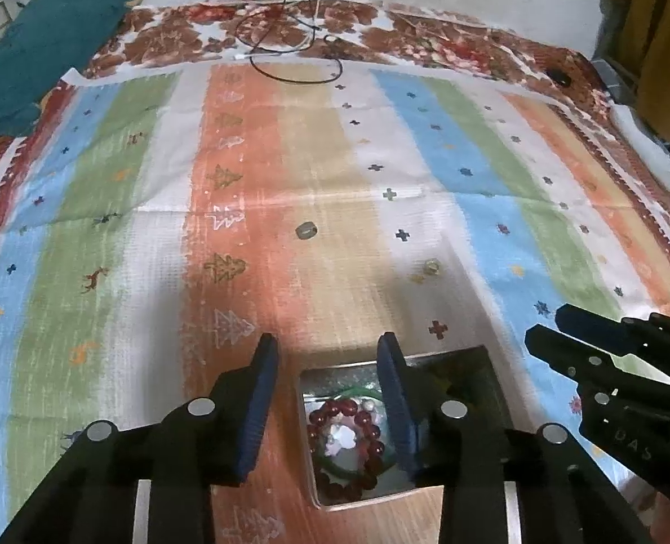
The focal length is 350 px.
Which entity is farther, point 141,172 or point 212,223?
point 141,172

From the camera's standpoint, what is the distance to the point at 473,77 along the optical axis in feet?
2.327

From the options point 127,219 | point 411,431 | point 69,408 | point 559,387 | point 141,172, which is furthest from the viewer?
point 141,172

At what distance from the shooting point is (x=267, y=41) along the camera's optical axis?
63.5cm

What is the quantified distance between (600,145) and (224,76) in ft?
3.039

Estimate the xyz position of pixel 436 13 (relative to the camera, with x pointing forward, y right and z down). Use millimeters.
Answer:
(805, 317, -782)

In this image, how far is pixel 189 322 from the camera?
0.273 m

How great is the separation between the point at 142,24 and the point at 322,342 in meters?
0.906

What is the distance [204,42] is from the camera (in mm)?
607

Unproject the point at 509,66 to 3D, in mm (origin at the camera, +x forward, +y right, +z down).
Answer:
(775, 506, -584)

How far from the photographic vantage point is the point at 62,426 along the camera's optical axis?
0.196 m

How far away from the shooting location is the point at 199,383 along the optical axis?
24.3 centimetres

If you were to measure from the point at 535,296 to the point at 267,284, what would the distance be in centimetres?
29.2

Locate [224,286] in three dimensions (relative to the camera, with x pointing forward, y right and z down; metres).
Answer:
(0.301, -0.099, 0.013)

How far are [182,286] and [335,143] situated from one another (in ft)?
0.924

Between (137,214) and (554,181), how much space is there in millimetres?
635

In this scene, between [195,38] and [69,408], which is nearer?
[69,408]

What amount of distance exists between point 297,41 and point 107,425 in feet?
2.657

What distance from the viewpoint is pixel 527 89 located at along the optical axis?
0.754 meters

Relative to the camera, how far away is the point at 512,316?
32.7 centimetres

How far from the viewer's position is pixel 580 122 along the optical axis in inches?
28.82

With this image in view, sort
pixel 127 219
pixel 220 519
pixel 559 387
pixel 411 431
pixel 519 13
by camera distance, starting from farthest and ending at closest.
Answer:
pixel 519 13, pixel 127 219, pixel 559 387, pixel 220 519, pixel 411 431

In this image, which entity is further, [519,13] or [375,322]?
[519,13]
